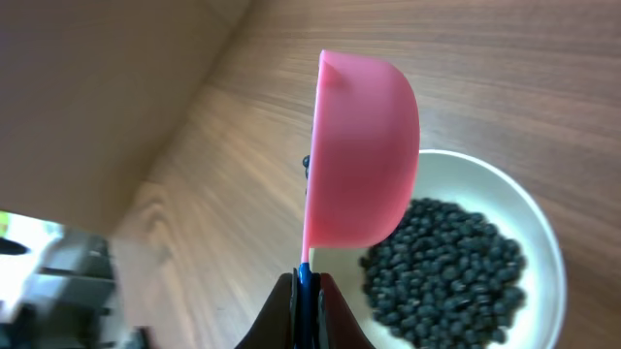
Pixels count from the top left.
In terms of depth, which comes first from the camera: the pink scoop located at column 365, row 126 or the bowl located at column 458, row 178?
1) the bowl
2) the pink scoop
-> 2
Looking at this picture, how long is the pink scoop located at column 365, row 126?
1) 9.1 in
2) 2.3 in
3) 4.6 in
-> 2
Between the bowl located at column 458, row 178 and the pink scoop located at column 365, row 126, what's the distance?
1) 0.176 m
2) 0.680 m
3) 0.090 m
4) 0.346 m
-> 1
